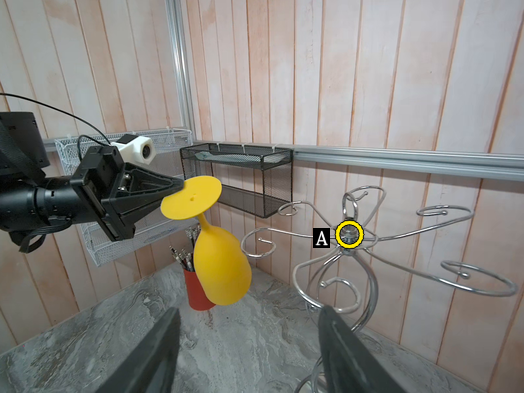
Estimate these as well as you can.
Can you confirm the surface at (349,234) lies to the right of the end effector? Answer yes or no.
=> yes
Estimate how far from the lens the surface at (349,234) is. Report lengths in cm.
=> 25.1 cm
